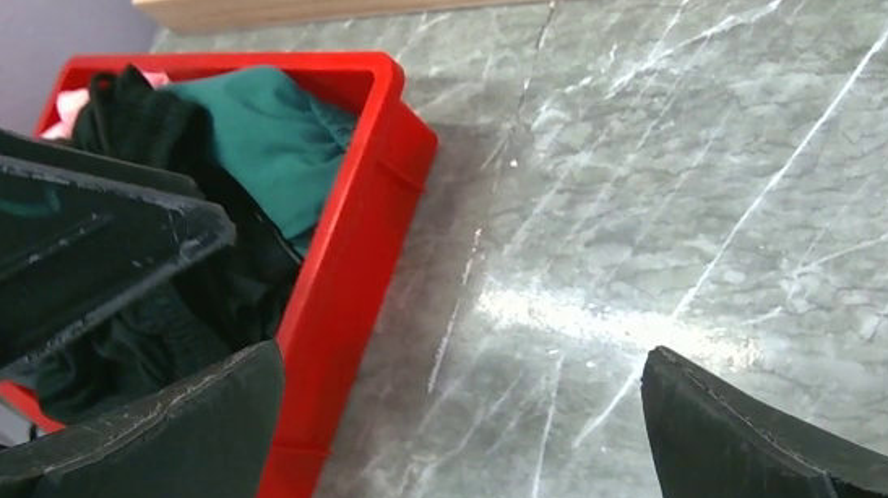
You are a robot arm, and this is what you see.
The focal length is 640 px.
[request] remaining gripper advance to the red plastic bin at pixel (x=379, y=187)?
[reply] 20.4 centimeters.
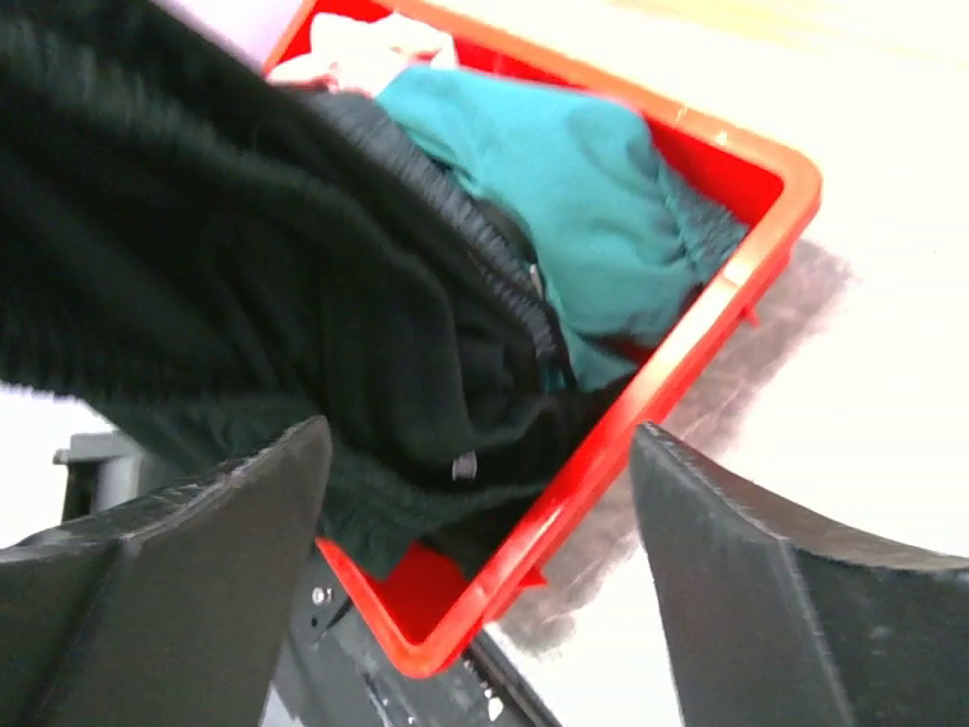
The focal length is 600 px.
[request] remaining gripper advance to the red plastic bin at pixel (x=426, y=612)?
[reply] 1.3 centimeters.
